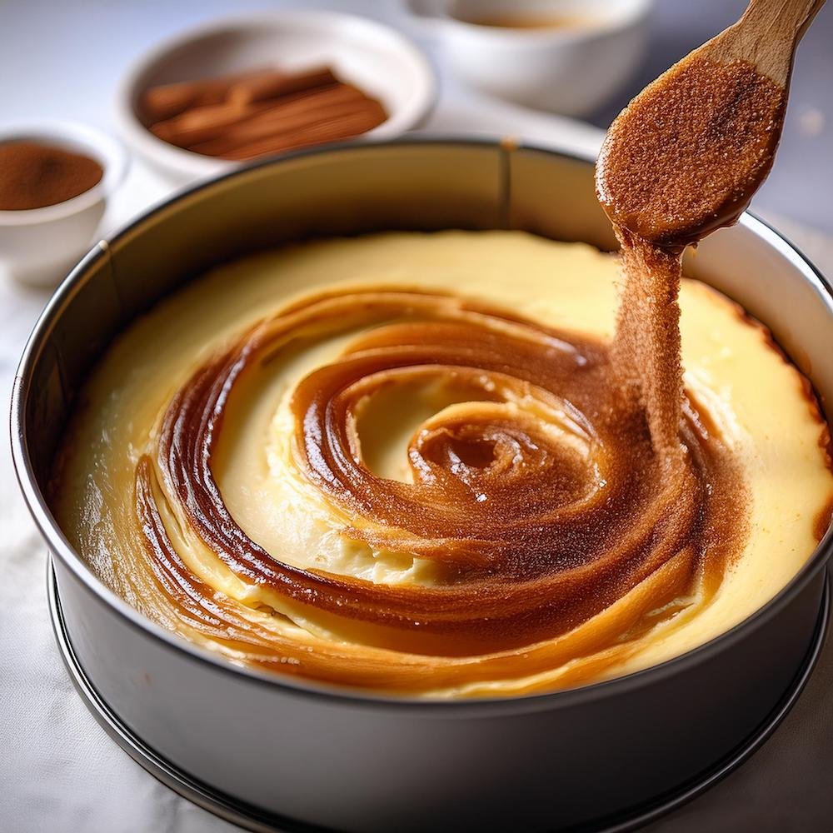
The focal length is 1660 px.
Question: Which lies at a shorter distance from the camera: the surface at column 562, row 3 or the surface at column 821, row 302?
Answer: the surface at column 821, row 302

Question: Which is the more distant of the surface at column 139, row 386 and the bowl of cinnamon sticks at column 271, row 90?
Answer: the bowl of cinnamon sticks at column 271, row 90

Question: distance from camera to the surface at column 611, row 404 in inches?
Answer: approx. 19.8 inches

